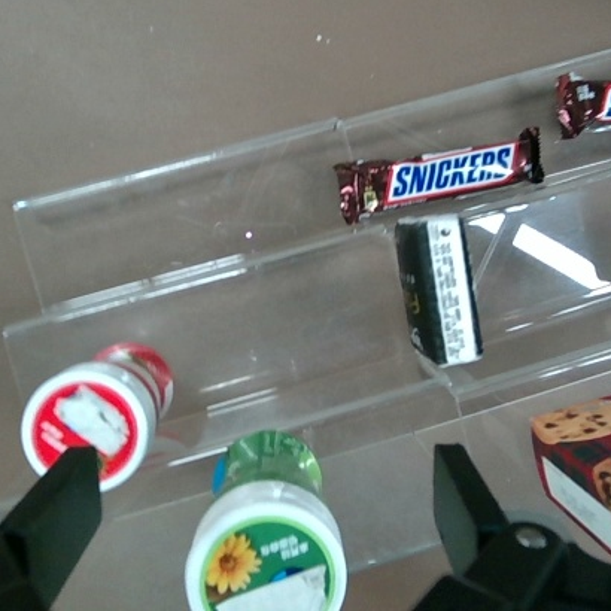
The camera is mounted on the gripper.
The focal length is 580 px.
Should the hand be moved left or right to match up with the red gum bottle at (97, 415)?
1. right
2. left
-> 2
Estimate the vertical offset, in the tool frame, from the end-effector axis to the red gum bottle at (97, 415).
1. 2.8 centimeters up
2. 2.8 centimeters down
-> 2
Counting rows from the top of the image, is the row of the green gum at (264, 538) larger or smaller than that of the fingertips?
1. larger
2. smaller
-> 1
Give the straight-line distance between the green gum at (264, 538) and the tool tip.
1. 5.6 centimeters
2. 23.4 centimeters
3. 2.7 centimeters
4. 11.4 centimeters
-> 1
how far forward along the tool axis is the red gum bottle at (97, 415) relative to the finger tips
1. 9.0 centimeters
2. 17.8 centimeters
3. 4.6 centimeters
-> 1
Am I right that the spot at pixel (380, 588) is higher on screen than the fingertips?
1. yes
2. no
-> 2
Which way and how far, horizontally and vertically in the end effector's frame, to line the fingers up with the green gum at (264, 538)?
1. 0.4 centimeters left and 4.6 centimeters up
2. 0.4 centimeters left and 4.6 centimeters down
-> 2
